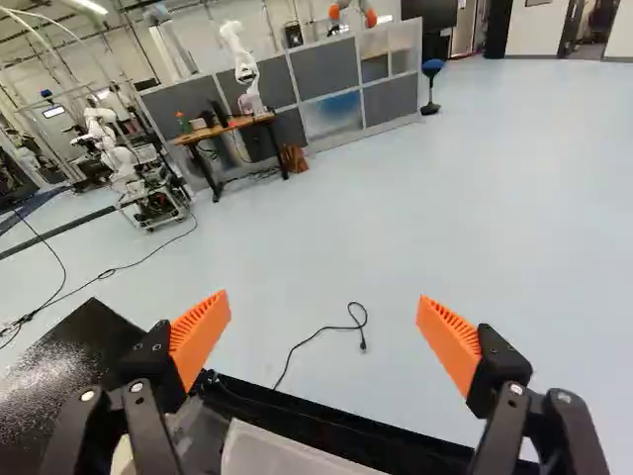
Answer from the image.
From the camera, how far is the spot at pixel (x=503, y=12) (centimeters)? It's roughly 572.9 cm from the lens.
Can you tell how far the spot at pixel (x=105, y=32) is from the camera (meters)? Close to 5.399 m.
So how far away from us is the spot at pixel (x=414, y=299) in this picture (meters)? That's 1.265 m.
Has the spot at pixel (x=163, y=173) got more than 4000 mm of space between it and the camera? nope
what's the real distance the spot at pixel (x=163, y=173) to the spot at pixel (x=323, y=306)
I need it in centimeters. That's roughly 242.5 cm.
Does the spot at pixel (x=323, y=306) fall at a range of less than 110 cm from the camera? nope
